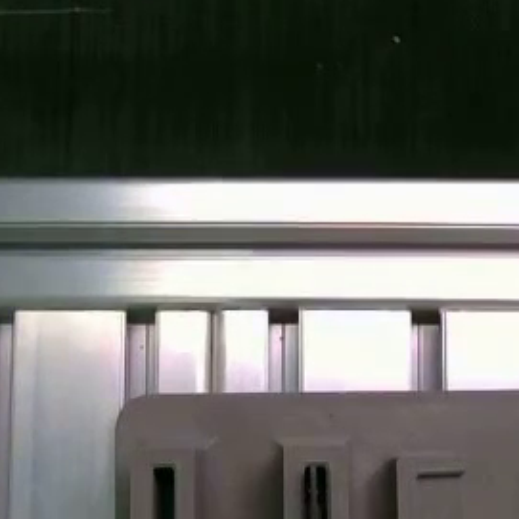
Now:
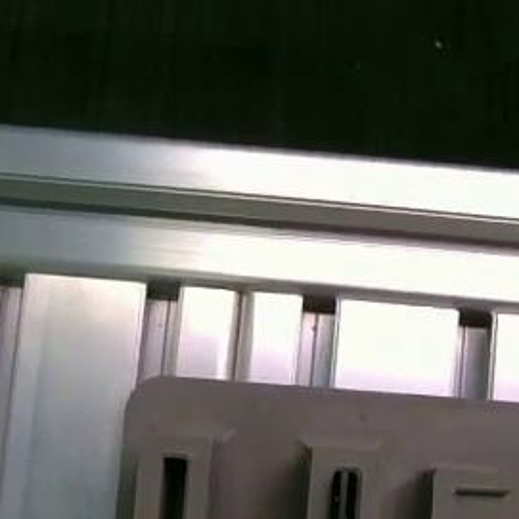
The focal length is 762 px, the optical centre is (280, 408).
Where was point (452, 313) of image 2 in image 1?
[404, 314]
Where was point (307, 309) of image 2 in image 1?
[273, 321]
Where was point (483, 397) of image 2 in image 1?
[439, 388]
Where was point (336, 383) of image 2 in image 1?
[304, 387]
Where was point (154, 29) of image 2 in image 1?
[116, 48]
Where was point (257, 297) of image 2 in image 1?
[227, 315]
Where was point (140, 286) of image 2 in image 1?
[120, 313]
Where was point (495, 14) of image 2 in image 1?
[449, 4]
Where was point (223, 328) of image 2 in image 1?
[198, 345]
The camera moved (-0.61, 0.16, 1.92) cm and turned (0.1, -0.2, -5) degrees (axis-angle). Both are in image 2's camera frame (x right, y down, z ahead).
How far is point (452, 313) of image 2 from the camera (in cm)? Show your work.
In image 1: (404, 314)
Lens distortion: small
With the camera's turn undone = (404, 314) rotated by (-0.1, 0.2, 5) degrees = (414, 327)
Disparity in x = 414 - 452 = -38 px
Pixels from centre = 414 - 280 = 134 px
Depth = (focal length · move right - pixels from centre · move ahead) / disparity = (762 · (-0.61) - 134 · 1.92) / (-38) = (-464.82 - 257.28) / (-38) = -722.1 / (-38) = 19.0 cm
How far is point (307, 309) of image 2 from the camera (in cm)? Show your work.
In image 1: (273, 321)
Lens distortion: small
With the camera's turn undone = (273, 321) rotated by (-0.1, 0.2, 5) degrees = (283, 322)
Disparity in x = 283 - 307 = -24 px
Pixels from centre = 283 - 280 = 3 px
Depth = (focal length · move right - pixels from centre · move ahead) / disparity = (762 · (-0.61) - 3 · 1.92) / (-24) = (-464.82 - 5.76) / (-24) = -470.58 / (-24) = 19.6 cm
